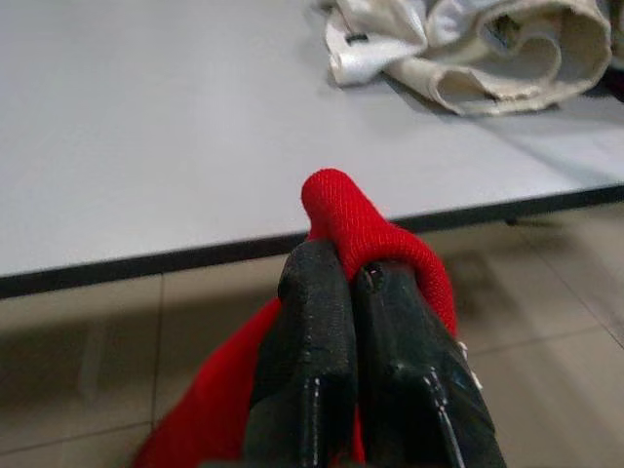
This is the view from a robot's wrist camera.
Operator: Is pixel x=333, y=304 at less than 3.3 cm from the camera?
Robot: no
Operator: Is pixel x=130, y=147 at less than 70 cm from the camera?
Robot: yes
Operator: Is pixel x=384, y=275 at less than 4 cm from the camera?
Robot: no
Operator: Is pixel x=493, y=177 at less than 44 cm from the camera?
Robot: yes
